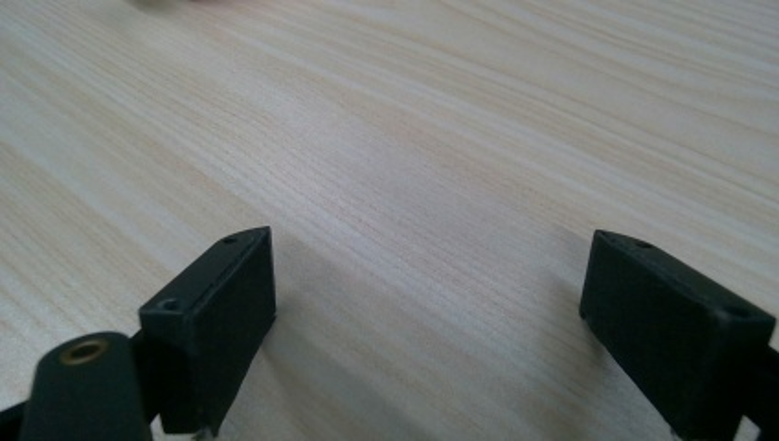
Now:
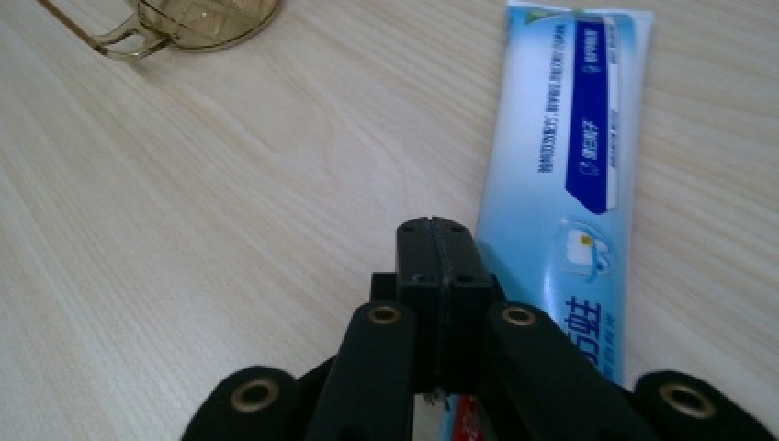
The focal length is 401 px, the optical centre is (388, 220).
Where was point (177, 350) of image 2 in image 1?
[92, 26]
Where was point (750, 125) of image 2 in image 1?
out of view
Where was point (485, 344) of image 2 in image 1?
on the gripper
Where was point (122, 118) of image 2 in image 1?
out of view
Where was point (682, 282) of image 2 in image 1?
out of view
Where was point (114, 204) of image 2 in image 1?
out of view
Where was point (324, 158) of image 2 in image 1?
out of view
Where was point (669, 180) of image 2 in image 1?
out of view
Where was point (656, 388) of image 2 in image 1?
on the gripper
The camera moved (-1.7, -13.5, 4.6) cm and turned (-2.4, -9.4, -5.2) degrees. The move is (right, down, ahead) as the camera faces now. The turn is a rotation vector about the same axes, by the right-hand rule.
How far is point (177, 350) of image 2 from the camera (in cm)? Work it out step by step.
In image 1: (92, 26)
Lens distortion: small
With the camera's turn undone = (92, 26) rotated by (2.4, 9.4, 5.2) degrees = (196, 3)
Parallax in y = 3 - 350 = -347 px
Pixels from centre = 3 - 220 = -217 px
Depth = (focal length × move down - pixels from centre × move ahead) / parallax = (401 × (-13.5) - (-217) × 4.6) / (-347) = (-5413.5 - (-998.2)) / (-347) = -4415.3 / (-347) = 12.7 cm
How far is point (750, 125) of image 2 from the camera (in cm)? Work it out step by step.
In image 1: out of view, so can't triangulate
Estimated depth ≈ 14.2 cm
